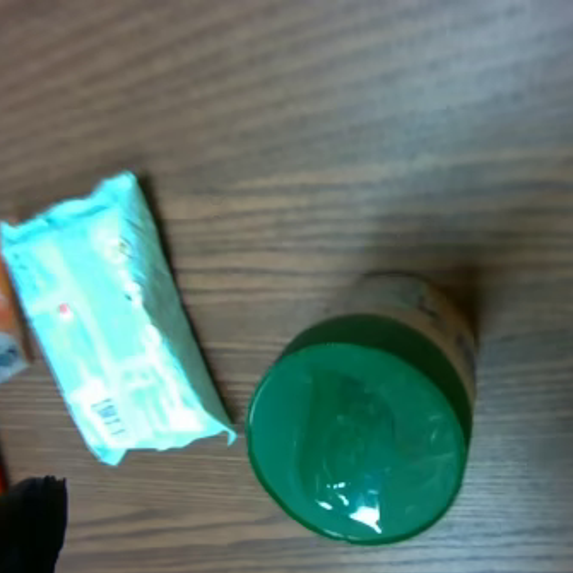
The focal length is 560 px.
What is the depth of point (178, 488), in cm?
29.0
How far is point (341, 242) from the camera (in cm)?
22.8
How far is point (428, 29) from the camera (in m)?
0.198
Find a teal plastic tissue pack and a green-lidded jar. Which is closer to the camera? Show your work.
Teal plastic tissue pack: pixel (84, 259), depth ≈ 23.5 cm
Green-lidded jar: pixel (361, 407), depth ≈ 15.5 cm
Depths: 15.5 < 23.5
Answer: green-lidded jar
